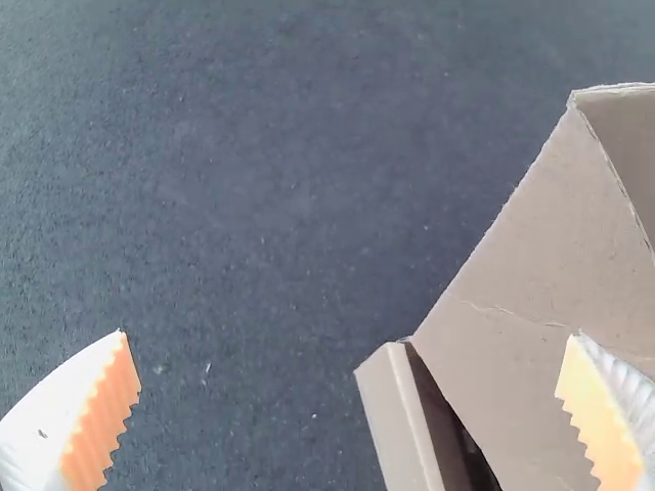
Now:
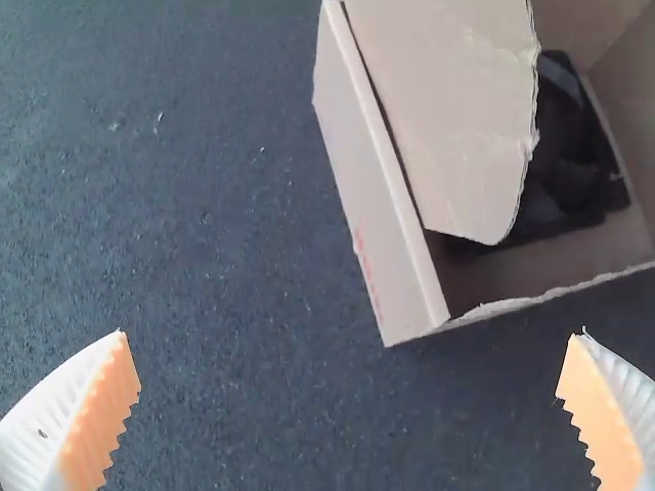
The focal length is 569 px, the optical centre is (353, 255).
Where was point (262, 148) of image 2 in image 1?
[315, 420]
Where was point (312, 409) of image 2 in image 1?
out of view
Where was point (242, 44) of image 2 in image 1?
[294, 292]
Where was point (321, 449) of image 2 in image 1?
out of view
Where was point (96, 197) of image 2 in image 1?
[145, 448]
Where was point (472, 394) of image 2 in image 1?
out of view
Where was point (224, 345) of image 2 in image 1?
out of view
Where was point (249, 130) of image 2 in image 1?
[302, 398]
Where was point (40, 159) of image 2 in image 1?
hidden
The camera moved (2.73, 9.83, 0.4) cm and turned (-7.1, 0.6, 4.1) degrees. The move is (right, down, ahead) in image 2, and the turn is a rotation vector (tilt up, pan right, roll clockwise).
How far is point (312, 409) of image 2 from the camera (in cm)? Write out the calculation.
Match in image 1: out of view, so can't triangulate
Depth by eye ≈ 23.9 cm
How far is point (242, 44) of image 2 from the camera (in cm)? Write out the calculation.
Match in image 1: (294, 292)
Lens distortion: too large to triangulate
Depth by eye ≈ 27.8 cm
